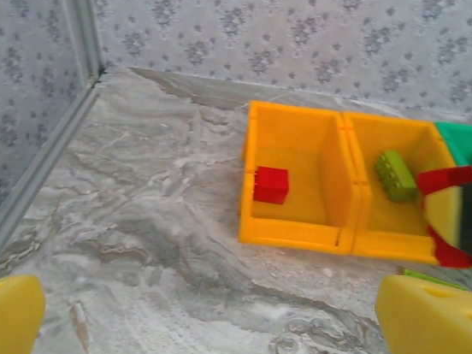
Suppose you set the lime green lego at [397, 178] and the orange bin at [301, 141] one over the other. Which one could fully conceal the other beneath it, the orange bin at [301, 141] or the lime green lego at [397, 178]?
Answer:
the orange bin
If a gripper carried one of them right in front of its camera, which would leave less of the scene visible, the lime green lego at [397, 178] or the orange bin at [301, 141]?
Answer:
the orange bin
